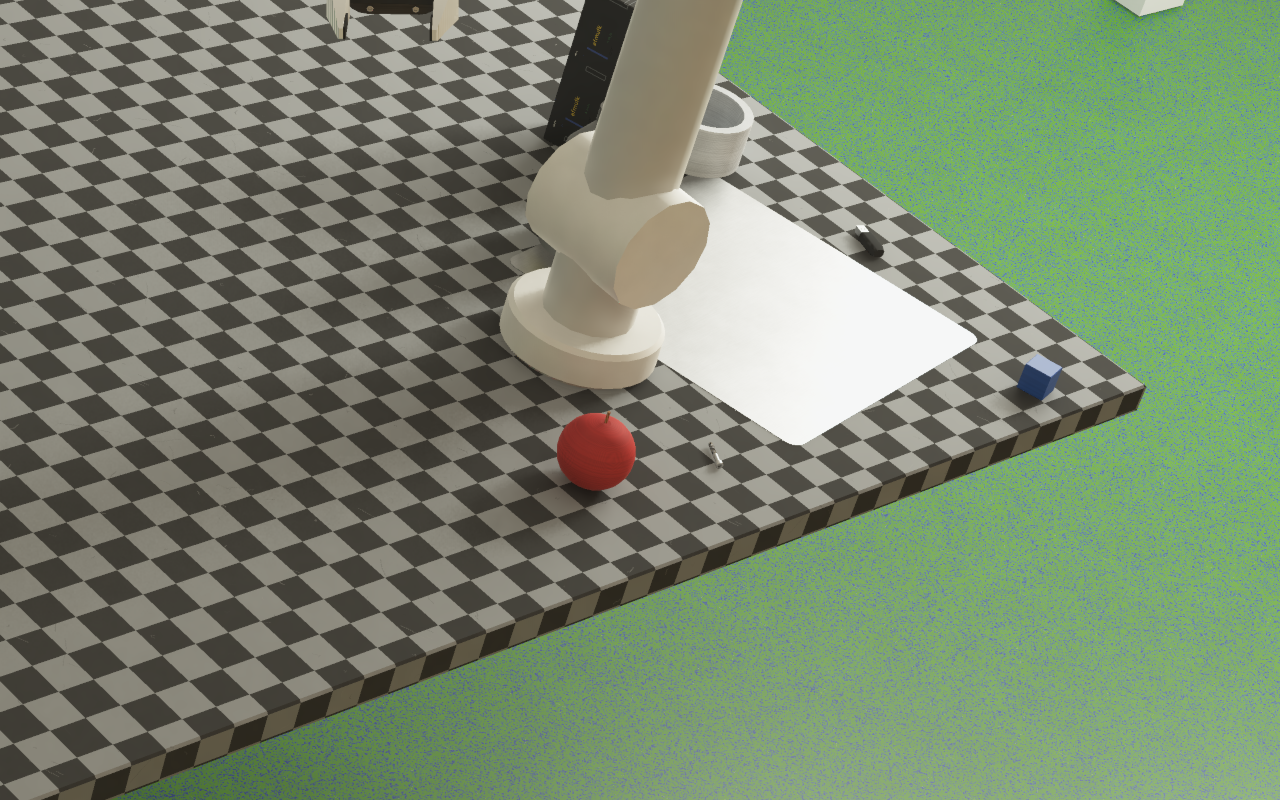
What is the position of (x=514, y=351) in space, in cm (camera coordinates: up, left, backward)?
(3.9, 10.2, -298.3)

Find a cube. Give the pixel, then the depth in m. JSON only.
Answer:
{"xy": [1039, 377], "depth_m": 3.155}

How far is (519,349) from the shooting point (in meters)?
2.978

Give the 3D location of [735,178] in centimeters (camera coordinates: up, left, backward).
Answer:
(20.1, -8.7, -334.0)

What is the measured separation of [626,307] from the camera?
2973mm

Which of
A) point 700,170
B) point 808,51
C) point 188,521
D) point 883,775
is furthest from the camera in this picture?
point 808,51

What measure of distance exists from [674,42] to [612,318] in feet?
0.839

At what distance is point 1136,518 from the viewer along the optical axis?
4.298 metres

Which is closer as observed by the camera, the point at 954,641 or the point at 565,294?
the point at 565,294

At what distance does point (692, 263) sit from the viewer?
9.744ft

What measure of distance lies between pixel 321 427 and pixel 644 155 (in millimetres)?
333

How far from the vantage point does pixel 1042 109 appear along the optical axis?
512.2 centimetres

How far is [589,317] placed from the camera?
9.737ft

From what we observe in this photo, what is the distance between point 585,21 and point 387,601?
0.754 m

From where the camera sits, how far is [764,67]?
4.992 m

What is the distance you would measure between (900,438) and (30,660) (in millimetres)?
848

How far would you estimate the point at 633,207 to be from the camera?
290.1cm

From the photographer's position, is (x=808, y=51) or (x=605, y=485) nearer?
(x=605, y=485)
